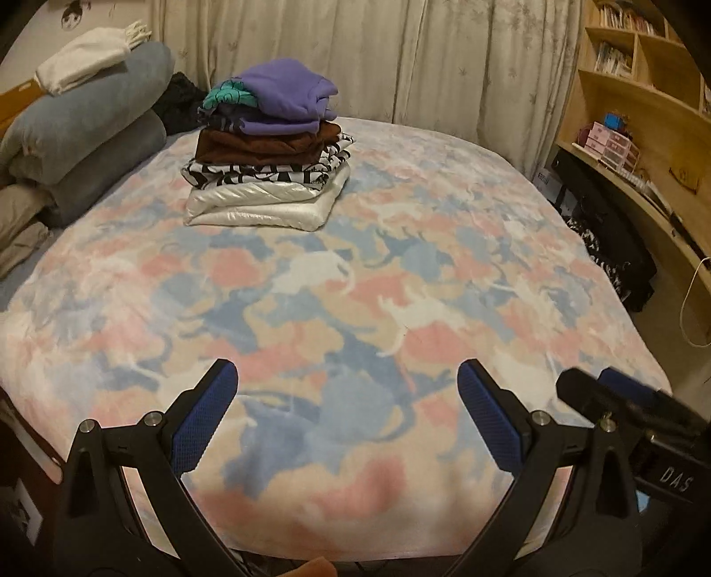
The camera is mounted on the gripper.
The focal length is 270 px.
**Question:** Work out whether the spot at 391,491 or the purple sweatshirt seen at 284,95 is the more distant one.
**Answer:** the purple sweatshirt seen at 284,95

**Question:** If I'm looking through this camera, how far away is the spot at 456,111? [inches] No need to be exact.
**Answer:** 44 in

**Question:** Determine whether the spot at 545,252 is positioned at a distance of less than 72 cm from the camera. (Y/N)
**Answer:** Y

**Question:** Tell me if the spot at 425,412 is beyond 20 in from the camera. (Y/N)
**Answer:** N

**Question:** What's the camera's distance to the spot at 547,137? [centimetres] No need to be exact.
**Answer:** 97 cm

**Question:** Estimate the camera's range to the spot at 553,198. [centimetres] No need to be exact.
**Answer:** 112 cm

